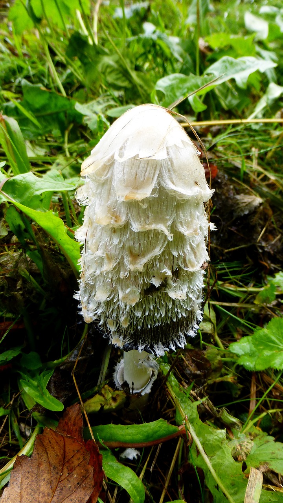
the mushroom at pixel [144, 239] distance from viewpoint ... 16 cm
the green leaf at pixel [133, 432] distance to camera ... 20 cm
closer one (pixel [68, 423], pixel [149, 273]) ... Pixel [149, 273]
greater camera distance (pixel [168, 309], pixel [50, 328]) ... Pixel [50, 328]
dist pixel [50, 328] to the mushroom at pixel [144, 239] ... 12 cm
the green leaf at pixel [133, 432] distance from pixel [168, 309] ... 7 cm
